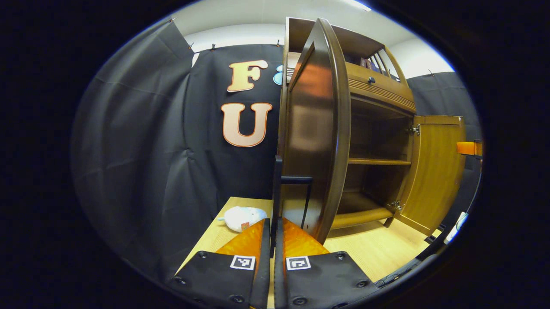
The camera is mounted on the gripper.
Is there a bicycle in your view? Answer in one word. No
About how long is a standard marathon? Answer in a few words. About 42 kilometres.
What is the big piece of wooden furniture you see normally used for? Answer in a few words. Storing things.
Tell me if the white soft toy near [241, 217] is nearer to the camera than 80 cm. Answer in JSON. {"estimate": true}
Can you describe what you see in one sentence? A gripper with orange fingers is in front of a brown wooden cabinet with its doors open, beside a black curtain with big letters on it.
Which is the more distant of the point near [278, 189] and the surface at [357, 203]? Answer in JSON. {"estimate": "surface at [357, 203]"}
